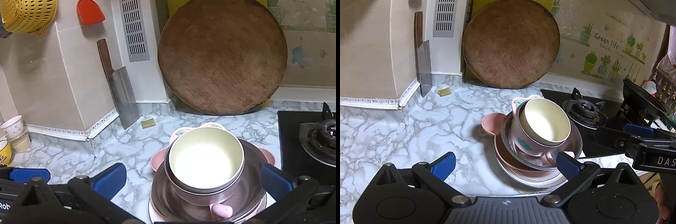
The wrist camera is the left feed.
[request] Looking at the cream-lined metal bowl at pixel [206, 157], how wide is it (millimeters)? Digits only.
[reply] 109
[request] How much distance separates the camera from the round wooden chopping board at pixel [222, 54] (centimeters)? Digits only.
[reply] 55.3
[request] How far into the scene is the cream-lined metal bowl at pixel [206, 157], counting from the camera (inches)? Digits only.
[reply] 12.7
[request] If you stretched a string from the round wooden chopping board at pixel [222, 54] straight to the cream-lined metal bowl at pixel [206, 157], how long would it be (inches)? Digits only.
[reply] 13.2
